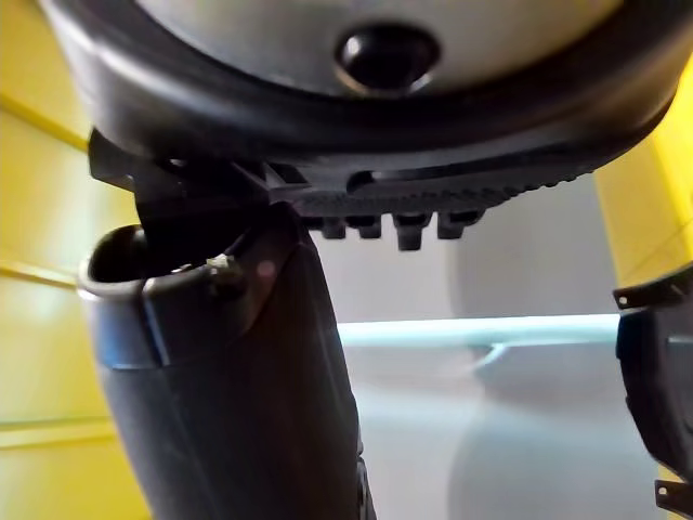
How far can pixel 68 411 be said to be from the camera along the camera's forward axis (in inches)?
5.37

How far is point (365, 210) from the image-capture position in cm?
8.8

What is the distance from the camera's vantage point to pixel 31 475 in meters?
0.126

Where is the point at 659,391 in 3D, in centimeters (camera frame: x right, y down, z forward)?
(9.3, 3.9, 9.8)

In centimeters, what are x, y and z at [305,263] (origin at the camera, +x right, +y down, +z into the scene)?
(-1.0, 0.0, 6.9)

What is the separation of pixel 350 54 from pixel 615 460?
0.892 ft

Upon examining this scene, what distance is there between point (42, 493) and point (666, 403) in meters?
0.232

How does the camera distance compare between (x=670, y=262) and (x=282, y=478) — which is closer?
(x=282, y=478)

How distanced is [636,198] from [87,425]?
0.260 meters

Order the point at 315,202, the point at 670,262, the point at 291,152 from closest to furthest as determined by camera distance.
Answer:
the point at 291,152 → the point at 315,202 → the point at 670,262

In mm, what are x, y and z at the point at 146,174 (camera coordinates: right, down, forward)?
(-38, -17, 61)

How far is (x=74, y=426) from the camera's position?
5.33 inches

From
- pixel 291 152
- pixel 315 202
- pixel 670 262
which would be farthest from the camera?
pixel 670 262

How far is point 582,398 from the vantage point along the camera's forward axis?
0.208 meters

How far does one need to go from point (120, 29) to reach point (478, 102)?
0.191 ft

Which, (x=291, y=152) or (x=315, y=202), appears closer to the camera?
(x=291, y=152)

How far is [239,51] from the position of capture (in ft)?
0.178

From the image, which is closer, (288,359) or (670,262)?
(288,359)

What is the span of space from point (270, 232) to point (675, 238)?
0.149 m

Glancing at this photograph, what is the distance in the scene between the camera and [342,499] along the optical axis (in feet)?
0.267

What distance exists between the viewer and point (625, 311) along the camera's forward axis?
0.361 ft

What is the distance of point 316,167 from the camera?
6.3 cm

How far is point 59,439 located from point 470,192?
0.181 meters
